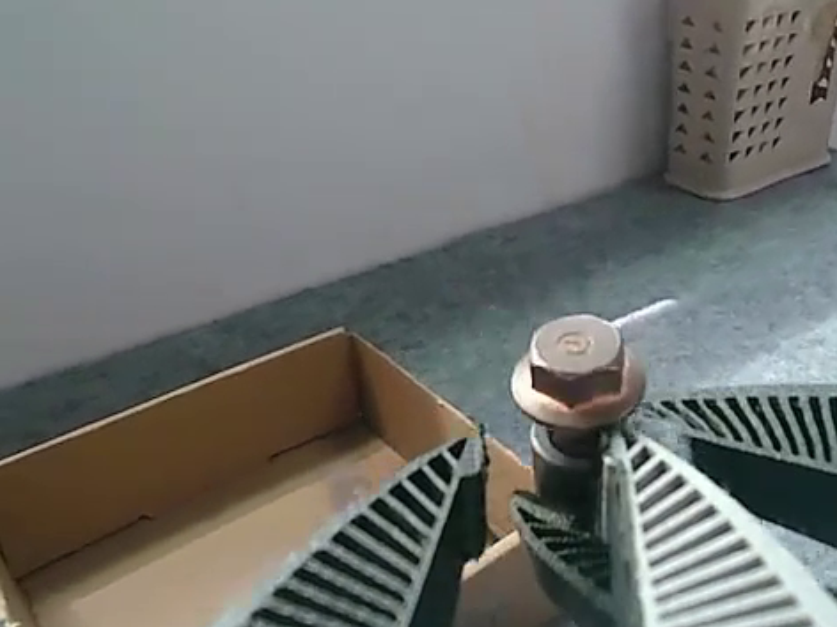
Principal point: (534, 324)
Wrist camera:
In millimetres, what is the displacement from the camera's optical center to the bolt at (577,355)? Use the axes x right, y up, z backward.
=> (6, -5, -125)
